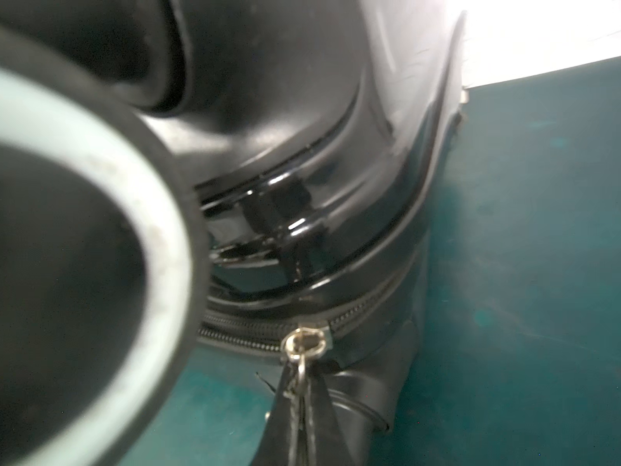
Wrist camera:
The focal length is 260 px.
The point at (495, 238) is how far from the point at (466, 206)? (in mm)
45mm
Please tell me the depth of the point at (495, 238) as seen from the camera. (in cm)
24.9cm
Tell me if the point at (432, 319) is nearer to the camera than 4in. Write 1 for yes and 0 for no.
0
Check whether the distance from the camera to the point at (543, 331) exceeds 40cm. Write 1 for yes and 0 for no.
0
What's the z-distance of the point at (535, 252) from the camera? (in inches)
9.0in
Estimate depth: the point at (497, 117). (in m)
0.376m
